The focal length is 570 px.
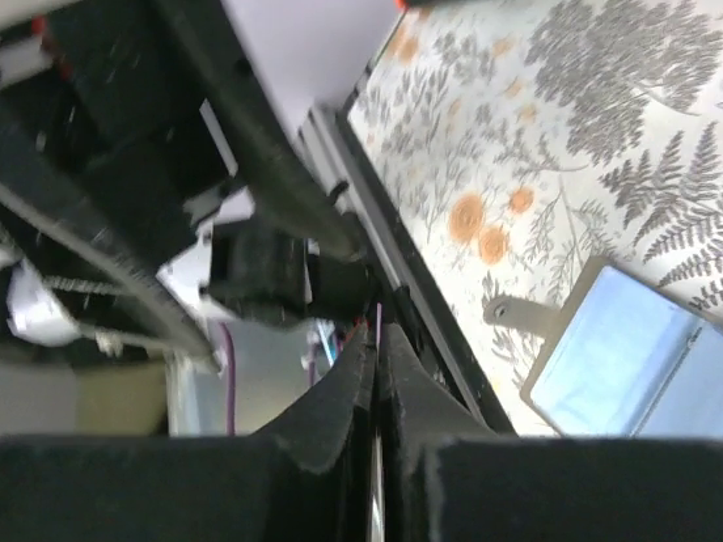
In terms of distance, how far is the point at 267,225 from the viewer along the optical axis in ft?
1.486

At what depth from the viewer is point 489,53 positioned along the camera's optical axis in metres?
0.464

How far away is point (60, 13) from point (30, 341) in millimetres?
403

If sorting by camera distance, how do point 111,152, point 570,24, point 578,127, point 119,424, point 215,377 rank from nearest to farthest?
point 111,152
point 578,127
point 570,24
point 215,377
point 119,424

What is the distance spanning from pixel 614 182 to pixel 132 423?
2616 mm

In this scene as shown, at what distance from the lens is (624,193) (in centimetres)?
33.4

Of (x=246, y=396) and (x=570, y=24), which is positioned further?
(x=246, y=396)

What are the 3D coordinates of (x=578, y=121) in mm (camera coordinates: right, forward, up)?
(145, 372, 100)

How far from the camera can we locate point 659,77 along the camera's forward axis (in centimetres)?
32.8

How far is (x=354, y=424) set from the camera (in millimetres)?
82

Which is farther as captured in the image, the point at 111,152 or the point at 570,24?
the point at 570,24

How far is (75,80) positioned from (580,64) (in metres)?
0.318

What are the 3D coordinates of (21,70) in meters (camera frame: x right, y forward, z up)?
(-0.113, 0.191, 0.067)

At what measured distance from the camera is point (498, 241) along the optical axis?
41.2cm

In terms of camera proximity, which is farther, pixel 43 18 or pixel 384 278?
pixel 384 278

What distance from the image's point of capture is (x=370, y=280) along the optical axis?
520mm

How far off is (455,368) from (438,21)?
0.331 meters

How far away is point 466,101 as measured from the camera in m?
0.476

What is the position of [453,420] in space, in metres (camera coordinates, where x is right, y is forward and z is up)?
(0.014, 0.082, -0.022)

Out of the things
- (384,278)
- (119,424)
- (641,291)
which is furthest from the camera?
(119,424)

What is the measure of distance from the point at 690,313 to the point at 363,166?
0.383 m

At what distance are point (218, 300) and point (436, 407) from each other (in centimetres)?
38.5

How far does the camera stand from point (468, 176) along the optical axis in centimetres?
45.5
